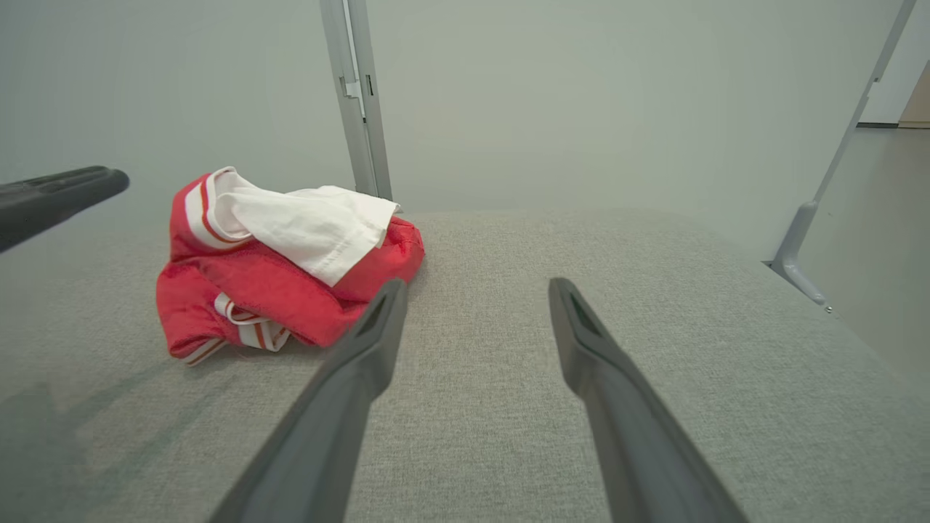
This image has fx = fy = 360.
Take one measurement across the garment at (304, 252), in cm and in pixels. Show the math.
True size: about 19.4 cm
Edge pixels: (161, 272), (419, 236)
Apparent size = sqrt((419 - 161)^2 + (272 - 236)^2) = 260 px
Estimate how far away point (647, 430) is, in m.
0.06
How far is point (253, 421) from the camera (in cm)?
20.8
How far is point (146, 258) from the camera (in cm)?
36.8
